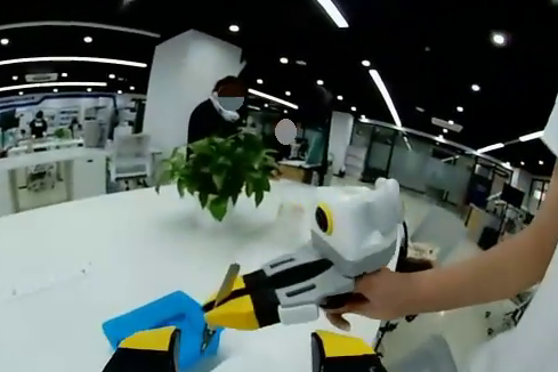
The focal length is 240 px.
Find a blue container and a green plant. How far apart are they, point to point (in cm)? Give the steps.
Blue container: pixel (178, 310), depth ≈ 41.1 cm
Green plant: pixel (220, 168), depth ≈ 66.0 cm
Offset across the image ≈ 31.3 cm
Depth offset = 66.0 - 41.1 = 24.9 cm
Total distance = √(offset across the image² + depth offset²) = √(31.3² + 24.9²) = 40.0 cm
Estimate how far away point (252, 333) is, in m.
0.404
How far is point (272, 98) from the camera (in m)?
4.718
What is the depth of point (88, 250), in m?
0.551
